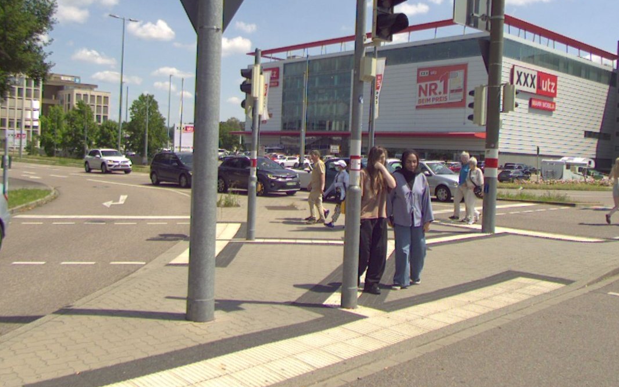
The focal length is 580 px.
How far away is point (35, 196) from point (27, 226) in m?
6.35

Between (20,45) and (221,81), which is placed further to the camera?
(20,45)

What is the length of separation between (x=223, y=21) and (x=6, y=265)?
4.94 metres

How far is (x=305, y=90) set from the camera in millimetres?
66020

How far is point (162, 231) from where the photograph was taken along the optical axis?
11543 mm

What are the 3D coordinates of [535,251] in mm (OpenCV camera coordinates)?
(3517, 864, 9378)

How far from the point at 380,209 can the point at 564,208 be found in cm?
1332

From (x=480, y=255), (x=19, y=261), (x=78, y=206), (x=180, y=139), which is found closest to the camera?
(x=19, y=261)

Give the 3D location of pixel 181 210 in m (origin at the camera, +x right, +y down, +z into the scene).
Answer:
(-3.57, 0.44, 15.85)

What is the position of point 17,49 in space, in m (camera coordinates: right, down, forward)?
(-13.51, -6.41, 25.53)

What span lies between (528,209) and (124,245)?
487 inches

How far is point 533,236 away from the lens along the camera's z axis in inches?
474

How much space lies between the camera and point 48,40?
2811 centimetres

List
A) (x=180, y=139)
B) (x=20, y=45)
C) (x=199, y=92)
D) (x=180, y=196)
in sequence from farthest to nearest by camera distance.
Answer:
(x=180, y=139) → (x=20, y=45) → (x=180, y=196) → (x=199, y=92)

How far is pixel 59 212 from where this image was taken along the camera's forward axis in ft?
48.9

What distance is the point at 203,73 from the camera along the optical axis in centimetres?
507

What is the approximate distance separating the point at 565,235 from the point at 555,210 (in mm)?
5577

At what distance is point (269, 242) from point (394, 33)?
532cm

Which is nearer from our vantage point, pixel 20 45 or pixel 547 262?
pixel 547 262

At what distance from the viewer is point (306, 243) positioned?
10.3 metres

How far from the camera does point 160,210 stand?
15776 mm

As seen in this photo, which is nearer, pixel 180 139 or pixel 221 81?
pixel 221 81

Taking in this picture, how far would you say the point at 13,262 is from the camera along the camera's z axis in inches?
311
